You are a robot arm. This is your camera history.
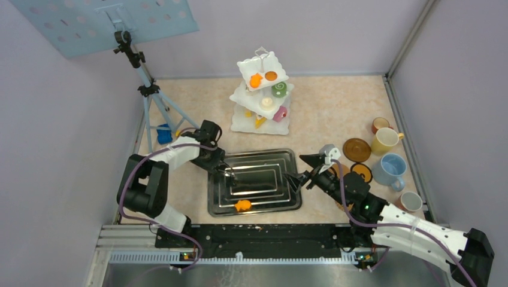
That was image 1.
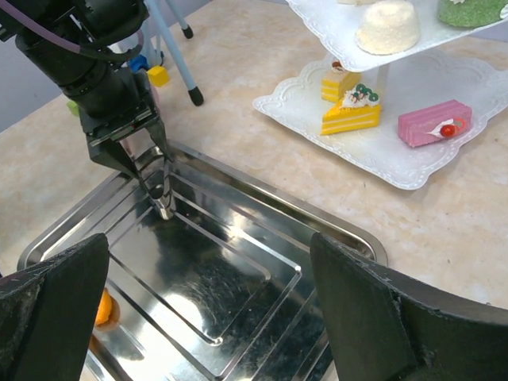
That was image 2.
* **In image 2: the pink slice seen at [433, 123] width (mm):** 39
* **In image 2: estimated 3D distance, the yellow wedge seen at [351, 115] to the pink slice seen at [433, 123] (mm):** 89
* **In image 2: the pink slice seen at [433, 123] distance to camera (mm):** 373
